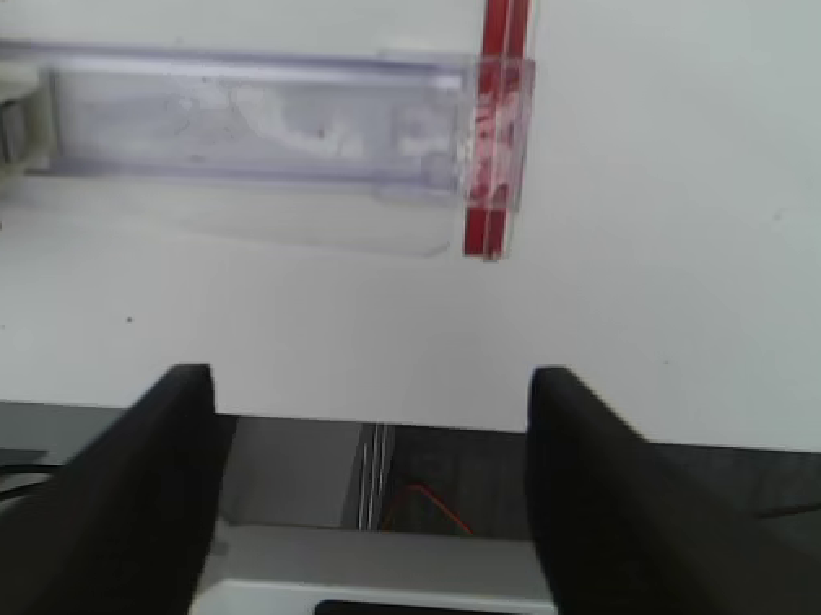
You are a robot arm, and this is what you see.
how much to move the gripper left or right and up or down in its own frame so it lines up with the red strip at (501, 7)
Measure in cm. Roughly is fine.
It's 3 centimetres to the right and 5 centimetres up in the gripper's frame.
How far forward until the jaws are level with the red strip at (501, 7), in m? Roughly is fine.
0.09 metres in the pointing direction.
